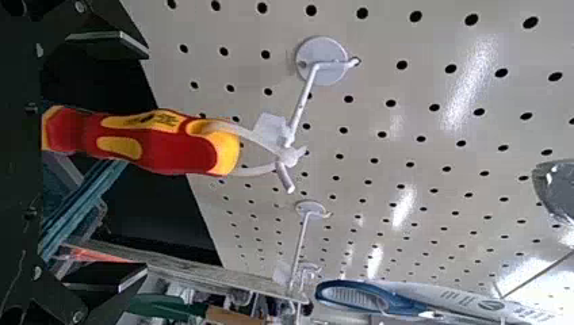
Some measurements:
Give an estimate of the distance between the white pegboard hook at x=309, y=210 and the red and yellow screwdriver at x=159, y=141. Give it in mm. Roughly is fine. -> ~207 mm
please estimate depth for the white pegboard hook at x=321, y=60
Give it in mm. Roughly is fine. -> ~187 mm
